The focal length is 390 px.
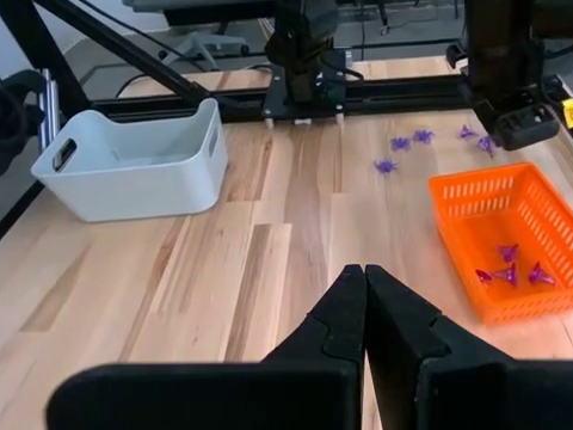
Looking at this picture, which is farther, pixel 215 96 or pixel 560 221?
pixel 215 96

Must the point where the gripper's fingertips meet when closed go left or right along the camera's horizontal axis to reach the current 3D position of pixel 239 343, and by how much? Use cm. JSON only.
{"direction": "left", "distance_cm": 6.4}

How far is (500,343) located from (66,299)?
0.42 m

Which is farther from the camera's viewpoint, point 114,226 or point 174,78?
point 174,78

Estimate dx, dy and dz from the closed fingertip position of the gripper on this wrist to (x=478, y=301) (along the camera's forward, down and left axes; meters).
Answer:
(0.205, 0.055, -0.140)

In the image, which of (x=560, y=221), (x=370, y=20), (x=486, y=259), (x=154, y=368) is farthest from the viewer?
(x=370, y=20)

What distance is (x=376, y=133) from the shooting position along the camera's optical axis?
54.4 cm

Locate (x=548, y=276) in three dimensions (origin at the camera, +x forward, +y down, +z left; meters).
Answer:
(0.334, 0.058, -0.245)

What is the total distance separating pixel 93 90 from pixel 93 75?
0.801 feet

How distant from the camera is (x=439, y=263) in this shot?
1.220 feet

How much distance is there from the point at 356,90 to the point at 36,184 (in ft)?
1.59

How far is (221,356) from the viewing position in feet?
1.14

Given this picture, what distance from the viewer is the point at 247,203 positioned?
18.98 inches

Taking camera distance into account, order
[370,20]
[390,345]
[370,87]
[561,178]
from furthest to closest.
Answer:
[370,20] > [370,87] > [561,178] > [390,345]

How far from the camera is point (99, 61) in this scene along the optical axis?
300.0cm

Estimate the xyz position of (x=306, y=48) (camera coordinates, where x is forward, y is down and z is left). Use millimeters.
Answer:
(509, -220, -27)

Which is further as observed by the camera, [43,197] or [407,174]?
[43,197]

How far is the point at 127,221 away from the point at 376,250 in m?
0.30

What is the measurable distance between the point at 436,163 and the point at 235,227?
263 millimetres

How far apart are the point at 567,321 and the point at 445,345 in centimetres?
33.5

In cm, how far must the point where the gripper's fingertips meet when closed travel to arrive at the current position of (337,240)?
31.2

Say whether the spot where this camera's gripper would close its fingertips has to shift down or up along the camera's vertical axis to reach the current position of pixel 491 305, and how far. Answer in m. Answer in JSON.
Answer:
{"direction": "down", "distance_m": 0.053}

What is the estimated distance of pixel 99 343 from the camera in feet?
1.25

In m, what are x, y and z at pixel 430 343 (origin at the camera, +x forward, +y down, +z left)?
(0.061, 0.021, -0.024)

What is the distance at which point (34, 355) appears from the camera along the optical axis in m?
0.38

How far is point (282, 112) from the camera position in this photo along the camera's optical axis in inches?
22.75

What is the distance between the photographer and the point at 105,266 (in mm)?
448
